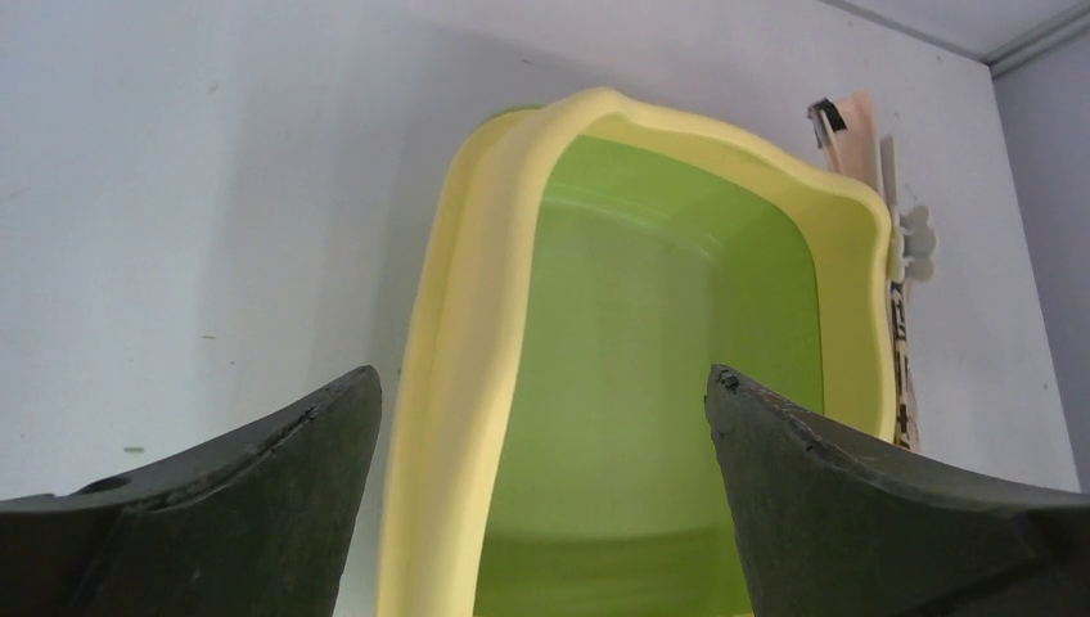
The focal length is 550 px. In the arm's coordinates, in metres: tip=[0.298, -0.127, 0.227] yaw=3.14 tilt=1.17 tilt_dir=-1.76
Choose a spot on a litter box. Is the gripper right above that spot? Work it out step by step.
Litter box: at (648, 251)
Spot straight below the gripper: (452, 406)
Gap right in the image ≈ 0.181 m
Gap up in the image ≈ 0.135 m
Image right, in the arm's axes = (cos(yaw), sin(yaw)) = (cos(3.14), sin(3.14)) = (-1.000, 0.002)
Image up, in the arm's axes = (-sin(yaw), cos(yaw)) = (-0.002, -1.000)
Move = gap right × image right + gap up × image up = 0.181 × (-1.000, 0.002) + 0.135 × (-0.002, -1.000) = (-0.181, -0.135) m
Goal = tip + move = (0.298, -0.127) + (-0.181, -0.135) = (0.117, -0.262) m
Distance to move = √((-0.181)² + (-0.135)²) = 0.226 m
Lined up (within 0.02 m)? 0.226 ≥ 0.02, so no
